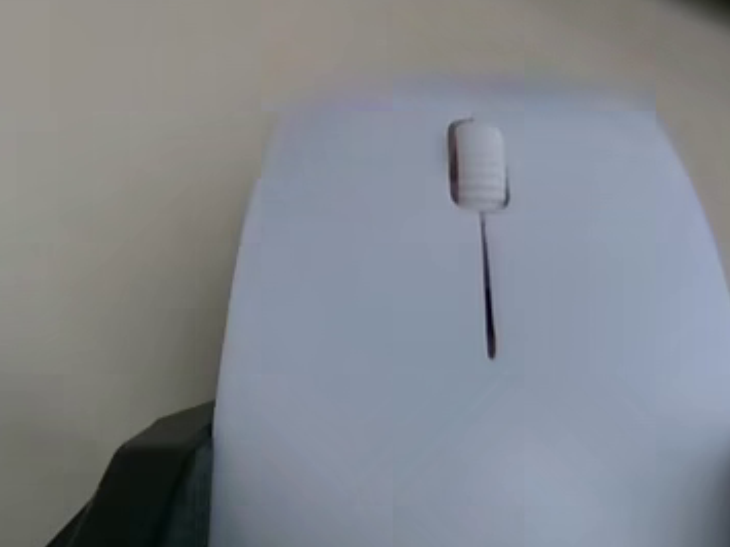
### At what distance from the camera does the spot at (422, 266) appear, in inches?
3.5

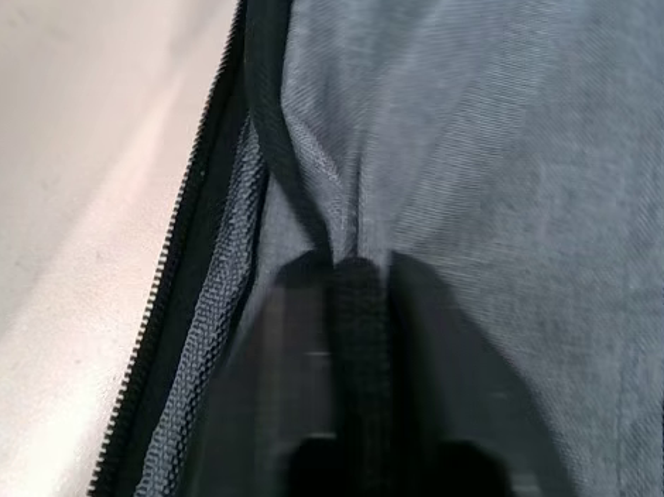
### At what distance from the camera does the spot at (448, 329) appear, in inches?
3.0

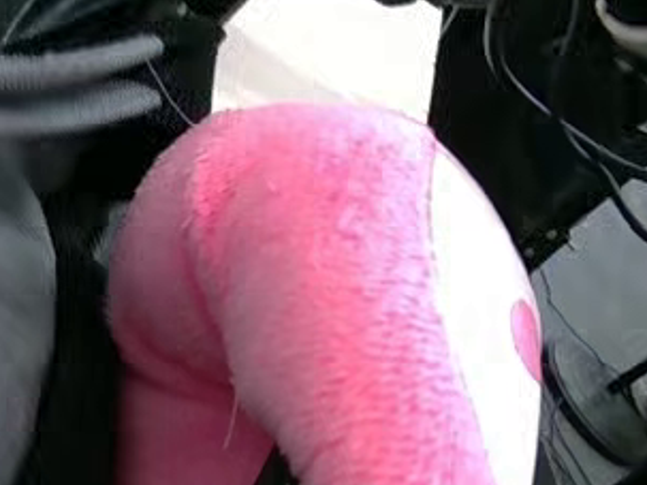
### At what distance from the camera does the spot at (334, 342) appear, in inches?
2.5

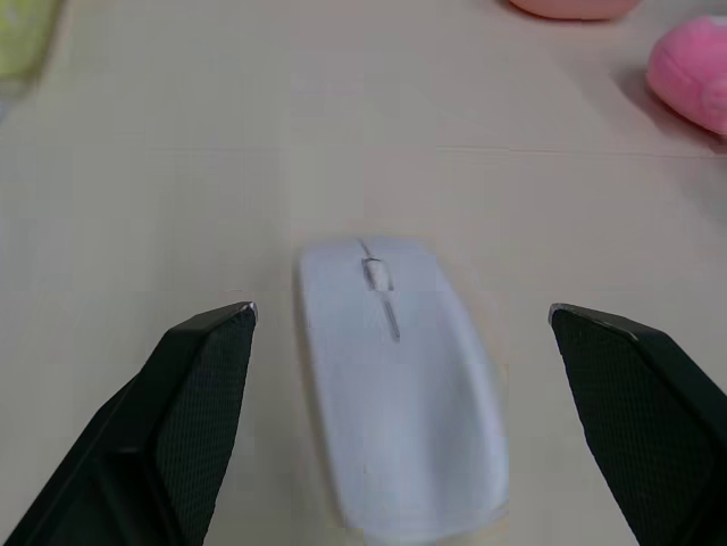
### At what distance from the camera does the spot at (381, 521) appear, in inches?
5.3

